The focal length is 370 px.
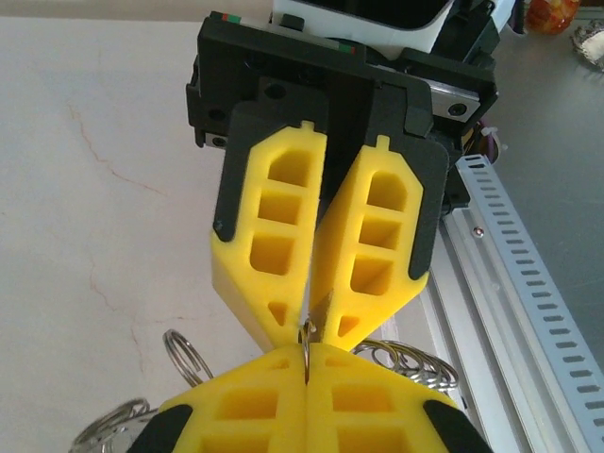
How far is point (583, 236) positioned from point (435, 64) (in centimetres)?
34.5

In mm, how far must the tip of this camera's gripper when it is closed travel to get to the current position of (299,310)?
13

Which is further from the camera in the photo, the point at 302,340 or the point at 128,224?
the point at 128,224

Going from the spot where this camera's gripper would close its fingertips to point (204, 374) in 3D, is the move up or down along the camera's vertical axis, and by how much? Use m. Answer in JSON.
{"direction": "down", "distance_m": 0.070}

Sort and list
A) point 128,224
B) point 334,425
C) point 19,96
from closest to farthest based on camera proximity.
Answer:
point 334,425 → point 128,224 → point 19,96

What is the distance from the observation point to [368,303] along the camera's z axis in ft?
0.327

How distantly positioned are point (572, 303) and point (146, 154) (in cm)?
42.2

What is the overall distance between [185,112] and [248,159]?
35.5 cm

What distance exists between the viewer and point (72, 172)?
13.92 inches

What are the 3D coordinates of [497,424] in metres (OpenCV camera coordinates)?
(0.139, 0.141, 0.261)

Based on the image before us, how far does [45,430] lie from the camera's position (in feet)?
0.769

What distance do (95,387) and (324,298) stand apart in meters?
0.225

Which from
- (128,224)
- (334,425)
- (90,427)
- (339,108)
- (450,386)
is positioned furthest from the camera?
(128,224)

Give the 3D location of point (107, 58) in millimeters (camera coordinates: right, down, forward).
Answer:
(-245, -210, 460)

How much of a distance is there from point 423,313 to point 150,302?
0.219 meters

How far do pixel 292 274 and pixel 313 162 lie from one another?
0.031 metres

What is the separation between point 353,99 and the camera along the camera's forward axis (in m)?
0.116

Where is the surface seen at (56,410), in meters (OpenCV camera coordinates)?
(-0.162, 0.121, 0.241)

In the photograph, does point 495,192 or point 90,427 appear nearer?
point 90,427

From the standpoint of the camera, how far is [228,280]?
0.316 feet

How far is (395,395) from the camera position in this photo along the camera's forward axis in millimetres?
67

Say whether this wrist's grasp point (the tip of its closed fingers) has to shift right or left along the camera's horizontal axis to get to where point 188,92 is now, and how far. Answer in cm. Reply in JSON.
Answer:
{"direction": "left", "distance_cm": 4.1}

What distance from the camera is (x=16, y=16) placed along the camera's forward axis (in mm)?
493

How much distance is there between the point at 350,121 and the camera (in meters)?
0.123

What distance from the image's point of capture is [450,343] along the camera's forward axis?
0.292 m

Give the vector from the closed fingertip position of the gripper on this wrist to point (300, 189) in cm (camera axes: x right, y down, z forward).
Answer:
(-0.2, -4.5, 0.7)

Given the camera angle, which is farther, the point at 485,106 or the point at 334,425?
the point at 485,106
